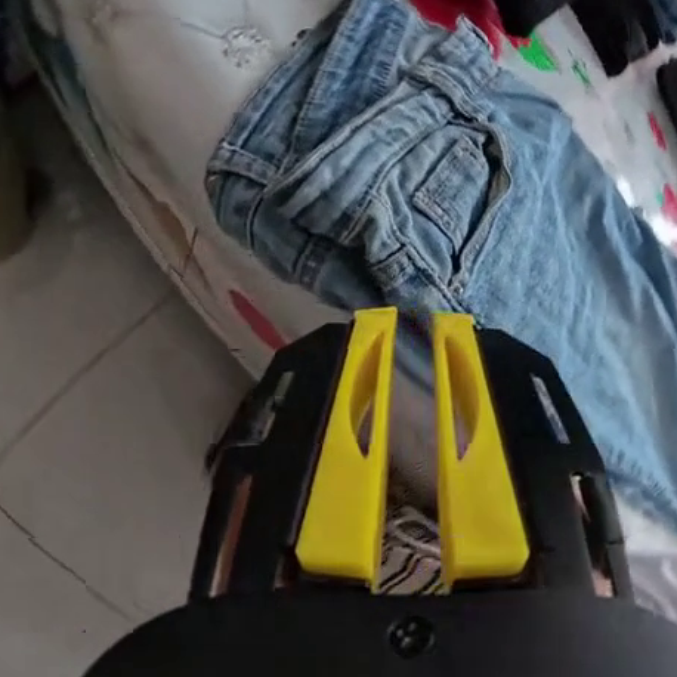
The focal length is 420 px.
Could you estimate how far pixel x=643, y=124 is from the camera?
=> 473 millimeters from the camera.
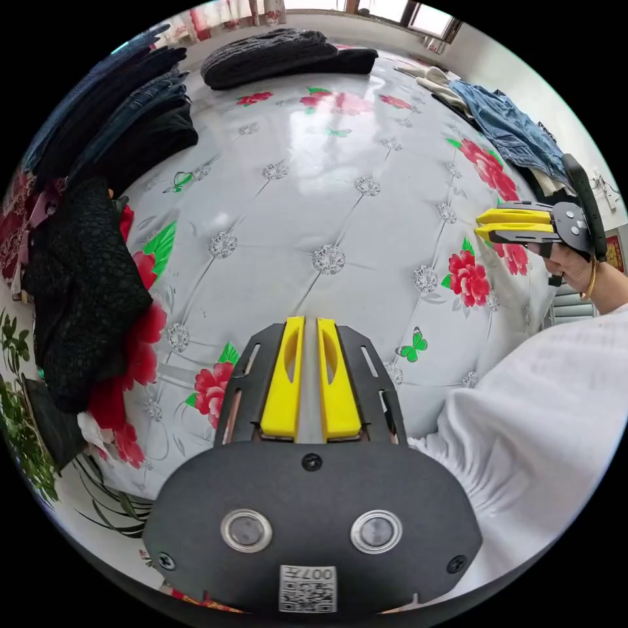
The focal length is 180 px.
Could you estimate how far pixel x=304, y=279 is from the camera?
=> 171 millimeters from the camera.
